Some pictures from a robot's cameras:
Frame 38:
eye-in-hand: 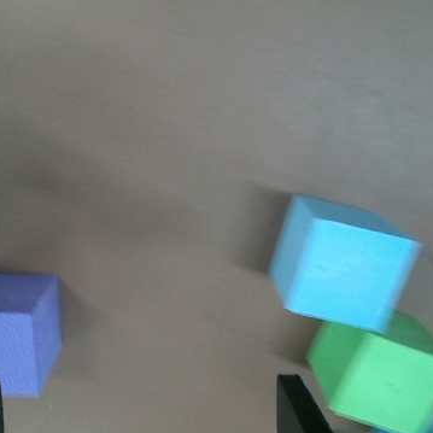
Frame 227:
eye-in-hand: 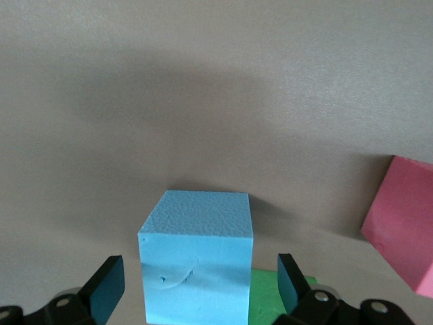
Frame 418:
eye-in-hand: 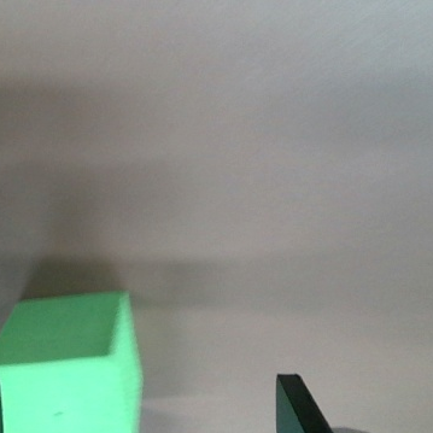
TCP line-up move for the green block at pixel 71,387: left 3.3 centimeters; down 2.3 centimeters
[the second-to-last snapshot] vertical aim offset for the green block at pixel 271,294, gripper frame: down 3.4 centimeters
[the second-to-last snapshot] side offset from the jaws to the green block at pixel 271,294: right 4.8 centimeters
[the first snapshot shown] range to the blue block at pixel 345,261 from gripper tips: 16.0 centimeters
